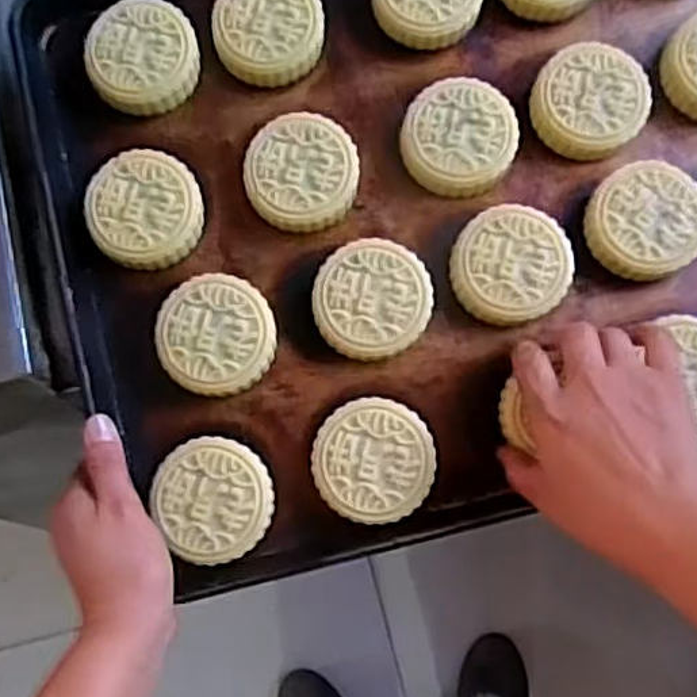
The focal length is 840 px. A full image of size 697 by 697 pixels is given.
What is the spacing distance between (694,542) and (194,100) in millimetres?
400

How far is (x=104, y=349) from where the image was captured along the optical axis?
1.703 feet

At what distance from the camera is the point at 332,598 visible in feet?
4.238

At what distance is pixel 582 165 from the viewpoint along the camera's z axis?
1.813ft

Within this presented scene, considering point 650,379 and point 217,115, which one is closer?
point 650,379

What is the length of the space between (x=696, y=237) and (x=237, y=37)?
0.312 m

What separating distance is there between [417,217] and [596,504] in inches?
8.66

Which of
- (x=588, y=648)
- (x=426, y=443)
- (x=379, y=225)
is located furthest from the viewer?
(x=588, y=648)

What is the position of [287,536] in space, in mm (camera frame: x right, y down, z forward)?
(-37, 113, 504)

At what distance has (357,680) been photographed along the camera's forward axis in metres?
1.265

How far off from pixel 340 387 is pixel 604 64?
26.4cm

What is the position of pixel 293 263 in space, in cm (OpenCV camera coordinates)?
(-3.5, -5.4, 53.5)

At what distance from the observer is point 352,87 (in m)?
0.563

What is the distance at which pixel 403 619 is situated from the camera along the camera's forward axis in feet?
4.214

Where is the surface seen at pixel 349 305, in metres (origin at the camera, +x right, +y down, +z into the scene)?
(0.001, -0.026, 0.505)

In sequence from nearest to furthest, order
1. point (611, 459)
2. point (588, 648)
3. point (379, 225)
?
1. point (611, 459)
2. point (379, 225)
3. point (588, 648)

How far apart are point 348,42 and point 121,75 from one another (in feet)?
0.503

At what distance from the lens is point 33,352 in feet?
1.587

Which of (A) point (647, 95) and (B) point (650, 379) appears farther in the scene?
(A) point (647, 95)

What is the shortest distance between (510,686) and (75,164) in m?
1.011

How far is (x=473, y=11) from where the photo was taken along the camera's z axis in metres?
0.550

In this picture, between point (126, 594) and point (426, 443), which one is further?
point (426, 443)

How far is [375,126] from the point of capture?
557mm
